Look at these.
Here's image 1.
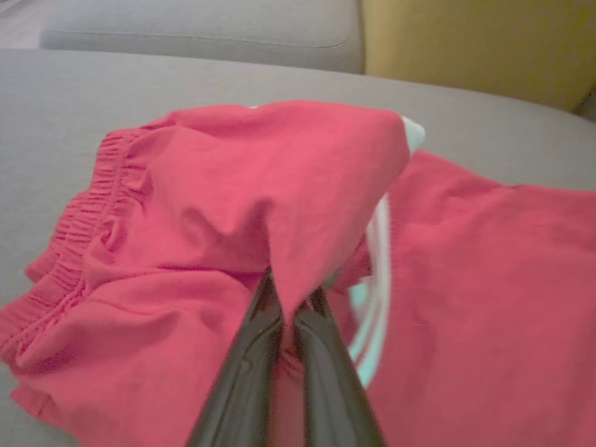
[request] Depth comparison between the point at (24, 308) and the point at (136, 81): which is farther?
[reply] The point at (136, 81)
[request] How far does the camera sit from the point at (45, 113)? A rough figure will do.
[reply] 26 cm
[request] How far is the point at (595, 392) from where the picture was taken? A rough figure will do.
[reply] 13 cm
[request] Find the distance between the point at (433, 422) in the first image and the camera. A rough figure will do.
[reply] 12 cm
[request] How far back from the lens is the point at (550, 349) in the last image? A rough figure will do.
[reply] 14 cm
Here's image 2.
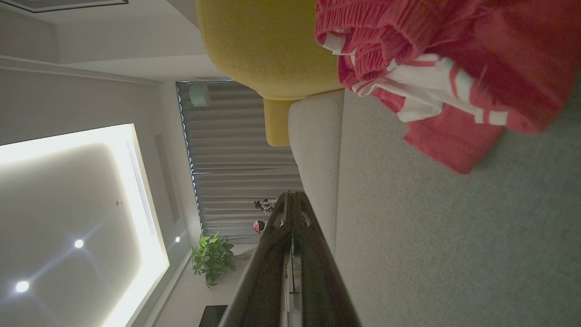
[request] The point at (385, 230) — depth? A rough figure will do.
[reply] 24 cm
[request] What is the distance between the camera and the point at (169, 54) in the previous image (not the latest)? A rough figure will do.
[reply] 48 cm
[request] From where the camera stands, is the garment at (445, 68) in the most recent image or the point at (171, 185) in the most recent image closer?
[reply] The garment at (445, 68) in the most recent image
